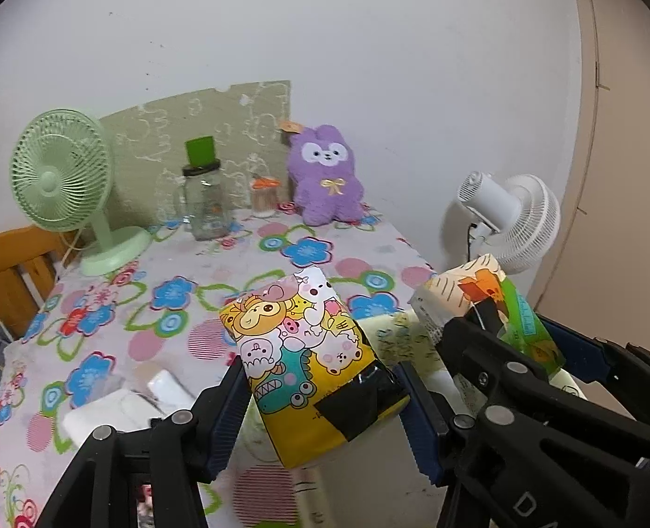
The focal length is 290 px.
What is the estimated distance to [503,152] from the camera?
72.3cm

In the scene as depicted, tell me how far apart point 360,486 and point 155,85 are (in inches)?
27.78

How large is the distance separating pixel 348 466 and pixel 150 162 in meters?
0.64

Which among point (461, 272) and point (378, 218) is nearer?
point (461, 272)

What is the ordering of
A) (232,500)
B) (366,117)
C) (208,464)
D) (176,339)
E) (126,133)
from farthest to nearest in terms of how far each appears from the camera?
1. (366,117)
2. (126,133)
3. (176,339)
4. (232,500)
5. (208,464)

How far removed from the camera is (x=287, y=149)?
1.943ft

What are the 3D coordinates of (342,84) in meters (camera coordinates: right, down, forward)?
(0.039, -0.394, 0.542)

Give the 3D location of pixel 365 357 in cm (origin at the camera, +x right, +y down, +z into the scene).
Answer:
(1.5, 3.3, 9.9)

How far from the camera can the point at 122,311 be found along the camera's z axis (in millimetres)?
337

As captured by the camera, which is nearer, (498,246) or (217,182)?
(217,182)

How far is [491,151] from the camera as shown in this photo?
71.4cm

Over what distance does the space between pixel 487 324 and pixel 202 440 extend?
0.359 feet

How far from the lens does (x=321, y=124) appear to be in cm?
58.1

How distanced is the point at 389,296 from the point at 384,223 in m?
0.22

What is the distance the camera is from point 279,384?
91 mm

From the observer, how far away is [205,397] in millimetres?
82

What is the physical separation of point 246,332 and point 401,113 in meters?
0.67

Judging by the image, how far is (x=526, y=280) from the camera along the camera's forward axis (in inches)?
41.30

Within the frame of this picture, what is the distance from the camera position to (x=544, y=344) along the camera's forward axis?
100mm

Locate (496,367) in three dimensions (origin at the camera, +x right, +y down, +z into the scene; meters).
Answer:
(0.054, 0.031, 0.074)

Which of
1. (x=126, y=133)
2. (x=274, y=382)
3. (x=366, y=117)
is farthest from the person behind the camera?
(x=366, y=117)

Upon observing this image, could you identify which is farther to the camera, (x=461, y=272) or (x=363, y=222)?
(x=363, y=222)

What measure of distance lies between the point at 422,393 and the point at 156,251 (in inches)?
20.94
